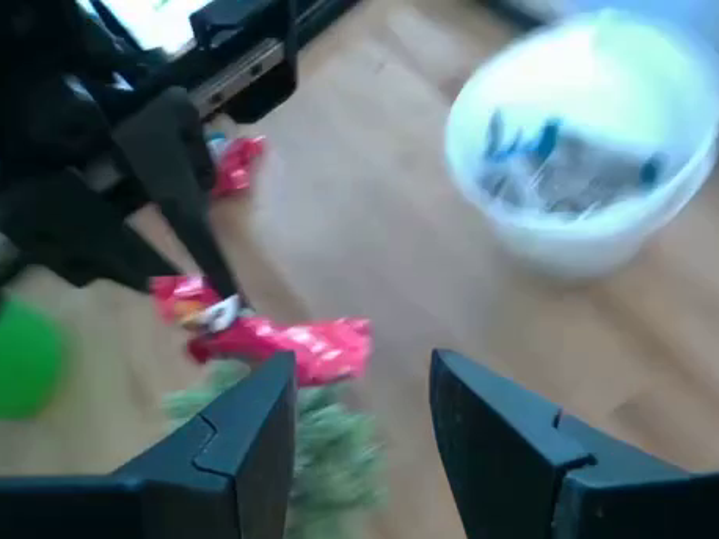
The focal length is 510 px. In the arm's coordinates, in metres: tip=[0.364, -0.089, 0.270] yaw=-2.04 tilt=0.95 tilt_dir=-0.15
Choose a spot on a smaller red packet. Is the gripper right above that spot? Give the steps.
Smaller red packet: at (335, 368)
Where the gripper would land: (515, 505)
Offset right in the image ≈ -0.019 m
Offset up in the image ≈ 0.012 m
Image right, in the arm's axes = (cos(yaw), sin(yaw)) = (cos(-2.04), sin(-2.04)) = (-0.452, -0.892)
Image up, in the arm's axes = (-sin(yaw), cos(yaw)) = (0.892, -0.452)
Move = offset right * image right + offset up * image up = -0.019 * (-0.452, -0.892) + 0.012 * (0.892, -0.452) = (0.019, 0.012) m
New position = tip + move = (0.364, -0.089) + (0.019, 0.012) = (0.383, -0.077) m
Distance to move = sqrt(0.019^2 + 0.012^2) = 0.022 m
Lined up (within 0.02 m)? 0.022 >= 0.02, so no
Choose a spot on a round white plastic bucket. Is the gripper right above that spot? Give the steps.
Round white plastic bucket: at (606, 71)
Where the gripper would land: (515, 505)
Offset right in the image ≈ 0.114 m
Offset up in the image ≈ 0.251 m
Image right, in the arm's axes = (cos(yaw), sin(yaw)) = (cos(-2.04), sin(-2.04)) = (-0.452, -0.892)
Image up, in the arm's axes = (-sin(yaw), cos(yaw)) = (0.892, -0.452)
Move = offset right * image right + offset up * image up = 0.114 * (-0.452, -0.892) + 0.251 * (0.892, -0.452) = (0.172, -0.215) m
New position = tip + move = (0.364, -0.089) + (0.172, -0.215) = (0.536, -0.304) m
Distance to move = sqrt(0.172^2 + (-0.215)^2) = 0.275 m
Lined up (within 0.02 m)? 0.275 >= 0.02, so no
